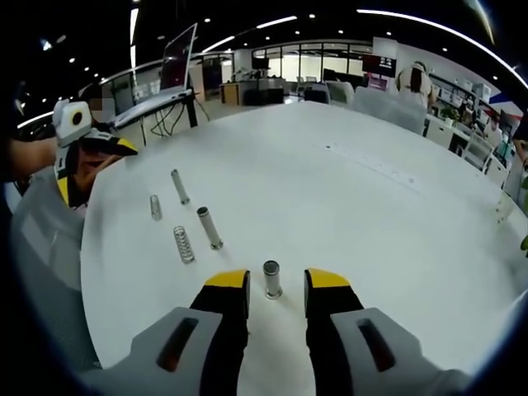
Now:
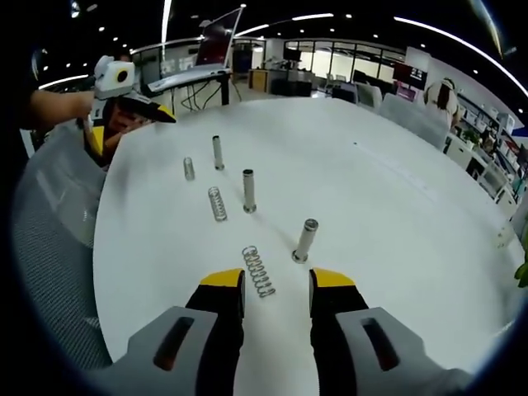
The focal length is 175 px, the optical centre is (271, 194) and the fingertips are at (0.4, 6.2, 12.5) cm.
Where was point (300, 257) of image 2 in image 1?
[274, 293]
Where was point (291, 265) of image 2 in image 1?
[266, 301]
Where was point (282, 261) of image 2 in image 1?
[255, 300]
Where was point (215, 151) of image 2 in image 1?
[177, 185]
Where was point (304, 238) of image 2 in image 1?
[269, 280]
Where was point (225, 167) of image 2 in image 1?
[190, 201]
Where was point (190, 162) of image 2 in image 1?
[157, 200]
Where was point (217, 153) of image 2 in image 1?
[179, 187]
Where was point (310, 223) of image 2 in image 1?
[270, 267]
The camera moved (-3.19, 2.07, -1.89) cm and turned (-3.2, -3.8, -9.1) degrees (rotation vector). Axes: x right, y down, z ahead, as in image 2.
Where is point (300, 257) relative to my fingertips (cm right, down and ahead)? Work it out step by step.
Same point in image 1: (274, 293)
Lens distortion: too large to triangulate
Depth ≈ 16.7 cm
Right of the camera ≈ 3.0 cm
Down from the camera ≈ 6.4 cm
Offset = (right, down, depth) − fingertips = (3.0, 6.4, 16.7) − (0.4, 6.2, 12.5) = (2.6, 0.2, 4.2) cm
Is that point where the fingertips would close? no
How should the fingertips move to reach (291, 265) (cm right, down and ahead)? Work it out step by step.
Same point in image 1: (266, 301)
Lens distortion: too large to triangulate
Depth ≈ 16.5 cm
Right of the camera ≈ 2.1 cm
Down from the camera ≈ 7.1 cm
Offset = (right, down, depth) − fingertips = (2.1, 7.1, 16.5) − (0.4, 6.2, 12.5) = (1.7, 0.9, 4.0) cm
Is that point where the fingertips would close? no
